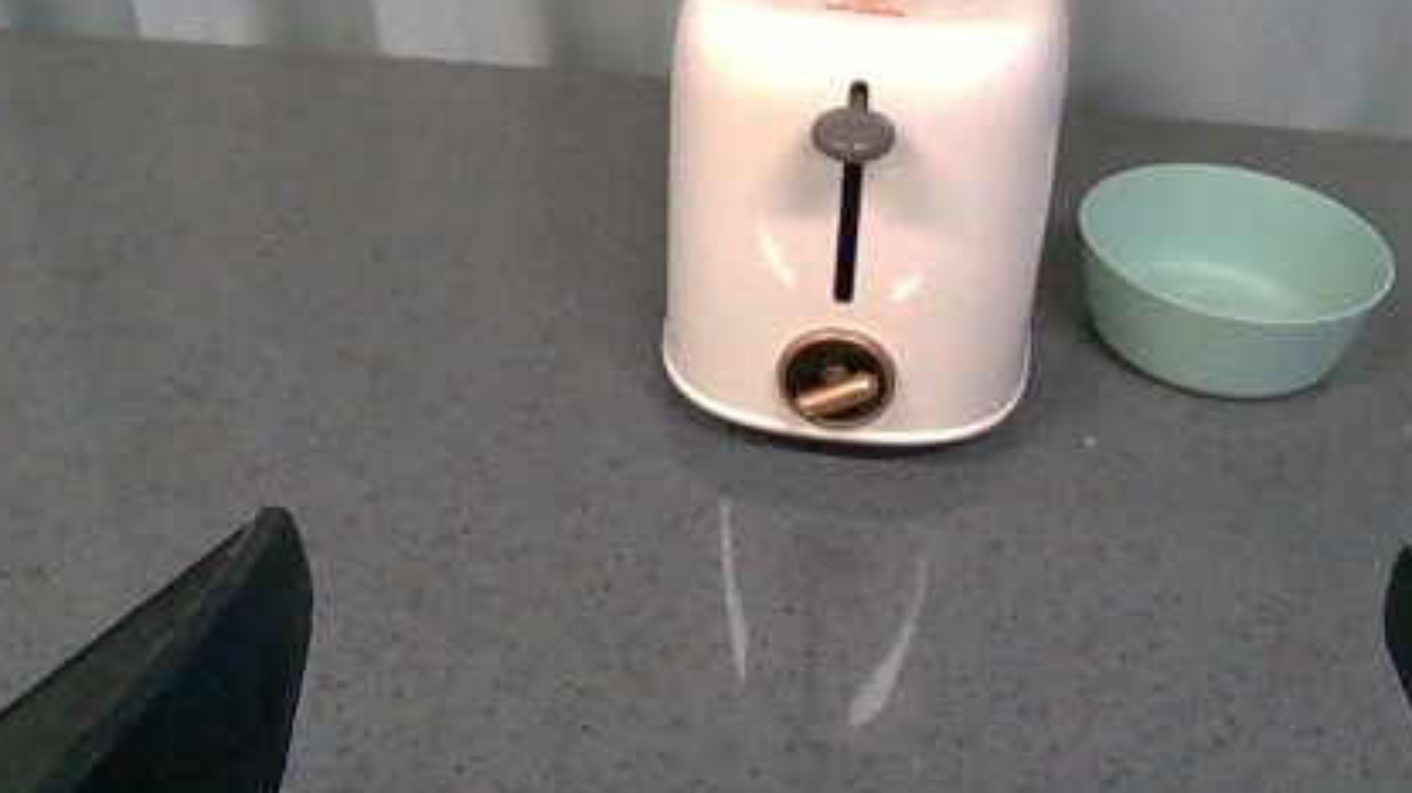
Operator: Measured from the camera's view, what's the offset of the toaster at (x=865, y=117) from the mint-green bowl at (x=1236, y=280) in left/right, up/down and forward/back? (in inches)
Robot: 7 inches to the left / 2 inches up / 8 inches back
Operator: Given a maximum jaw aperture of 3.2 inches, is the mint-green bowl at (x=1236, y=280) narrow enough to be grasped between the jaws? (yes/no)
Robot: No
